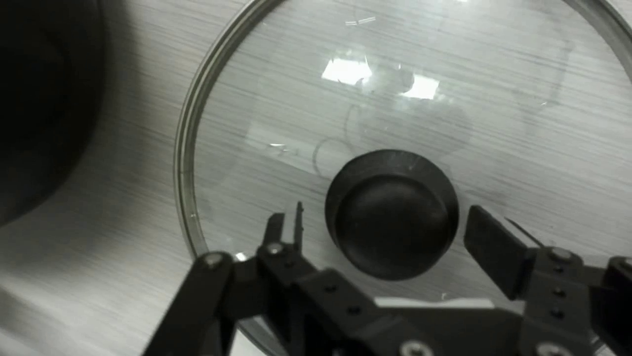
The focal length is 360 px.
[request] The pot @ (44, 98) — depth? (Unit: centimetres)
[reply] 16.9 centimeters
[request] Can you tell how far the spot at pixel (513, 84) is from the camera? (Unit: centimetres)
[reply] 17.2 centimeters
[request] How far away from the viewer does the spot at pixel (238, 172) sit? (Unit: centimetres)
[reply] 21.4 centimeters
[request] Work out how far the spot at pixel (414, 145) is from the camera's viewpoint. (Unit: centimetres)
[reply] 18.8 centimeters
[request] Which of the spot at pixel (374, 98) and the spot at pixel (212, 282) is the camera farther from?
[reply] the spot at pixel (374, 98)
